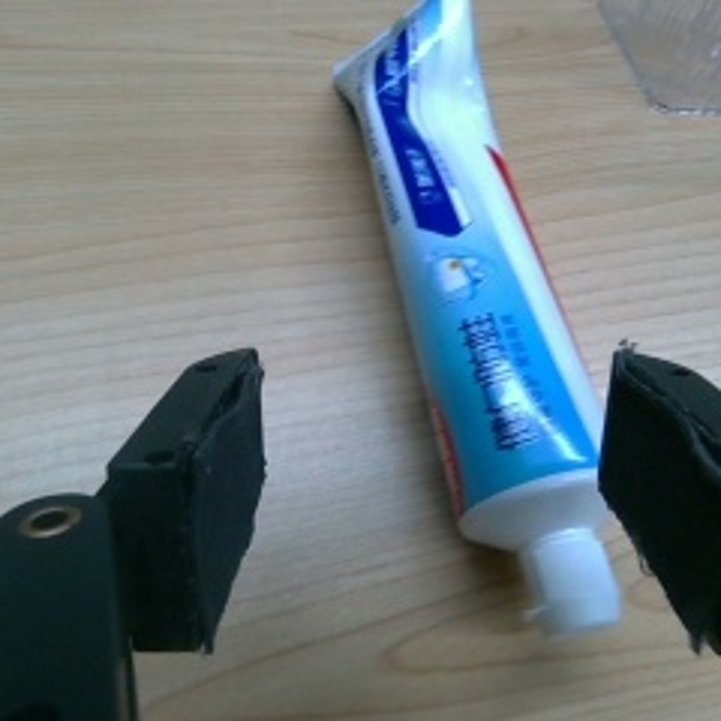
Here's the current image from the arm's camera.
The physical width of the white cap located at 569,584 comes out to 1.8 cm.
The distance separating the toothpaste tube located at 488,362 and the white cap located at 569,584 is roughly 4.8 cm.
In camera coordinates, the toothpaste tube located at 488,362 has a depth of 14.0 cm.
